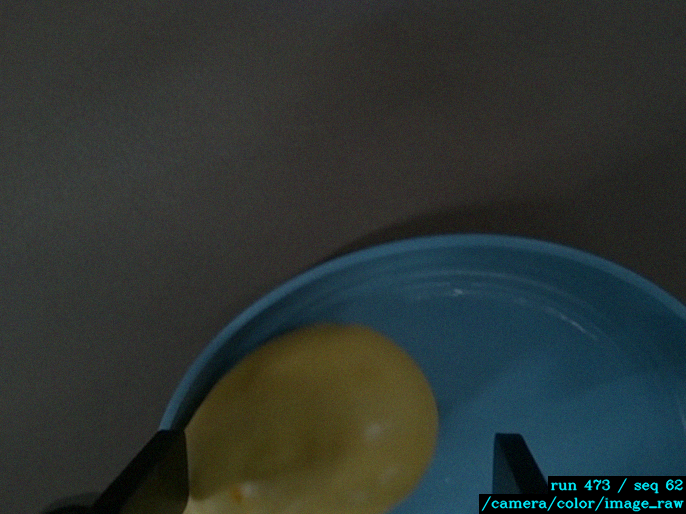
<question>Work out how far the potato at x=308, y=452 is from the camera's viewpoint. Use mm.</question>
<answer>141 millimeters</answer>
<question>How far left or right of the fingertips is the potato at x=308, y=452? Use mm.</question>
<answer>left 8 millimeters</answer>
